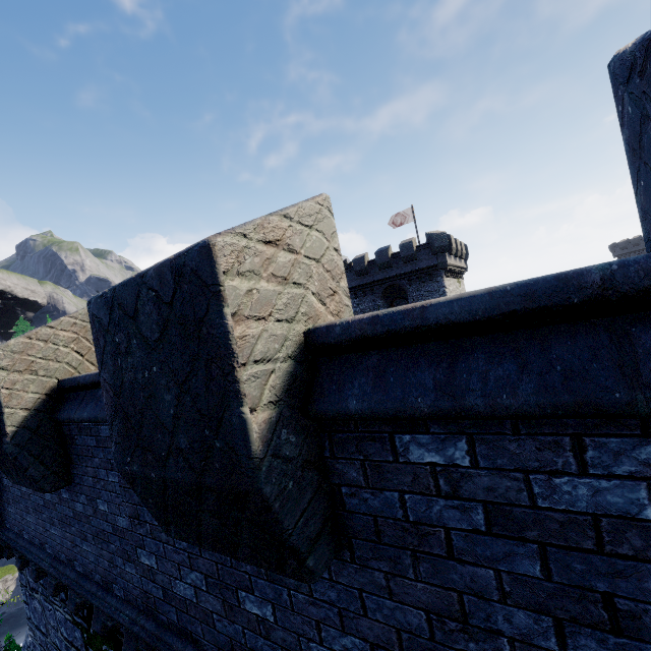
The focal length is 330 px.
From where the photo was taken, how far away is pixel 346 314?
2371mm

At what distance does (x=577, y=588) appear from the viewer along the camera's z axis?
1.27 metres

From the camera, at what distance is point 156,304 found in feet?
5.70

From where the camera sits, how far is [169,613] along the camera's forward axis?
3045 mm

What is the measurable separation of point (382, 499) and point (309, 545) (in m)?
0.43

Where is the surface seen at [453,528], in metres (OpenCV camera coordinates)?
(0.59, 0.94, 1.51)

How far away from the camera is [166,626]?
310cm

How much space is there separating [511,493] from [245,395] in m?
1.21

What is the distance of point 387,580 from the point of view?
68.1 inches

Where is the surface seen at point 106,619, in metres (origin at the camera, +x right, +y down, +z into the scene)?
(-2.85, 3.83, 4.23)

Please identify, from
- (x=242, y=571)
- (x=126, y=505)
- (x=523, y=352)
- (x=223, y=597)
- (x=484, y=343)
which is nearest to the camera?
(x=523, y=352)

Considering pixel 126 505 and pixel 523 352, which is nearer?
pixel 523 352

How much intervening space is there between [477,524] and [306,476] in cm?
83

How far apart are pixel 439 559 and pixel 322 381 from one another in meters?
1.02

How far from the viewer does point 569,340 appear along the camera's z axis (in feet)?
4.07

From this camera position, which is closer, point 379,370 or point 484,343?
point 484,343

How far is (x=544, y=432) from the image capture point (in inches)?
50.3

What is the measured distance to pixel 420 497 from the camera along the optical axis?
1.58m

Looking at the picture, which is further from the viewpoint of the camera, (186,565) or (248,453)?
(186,565)

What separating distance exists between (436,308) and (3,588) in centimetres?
4371

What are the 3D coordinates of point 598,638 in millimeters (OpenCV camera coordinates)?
(1045, 1196, 1245)

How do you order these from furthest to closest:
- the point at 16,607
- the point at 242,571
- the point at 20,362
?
the point at 16,607 → the point at 20,362 → the point at 242,571

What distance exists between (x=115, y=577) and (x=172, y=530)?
2.34 metres
